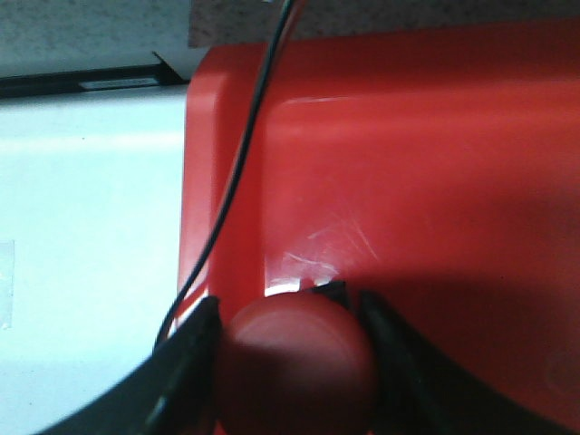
camera-to-red button at pixel (294, 367) distance (cm)	9
camera-to-red tray at pixel (435, 173) distance (cm)	18
camera-to-surface at (377, 252) distance (cm)	18
camera-to-surface at (548, 266) distance (cm)	17
camera-to-surface at (117, 419) distance (cm)	6
camera-to-surface at (337, 381) distance (cm)	9
the surface at (294, 133) camera depth (cm)	19
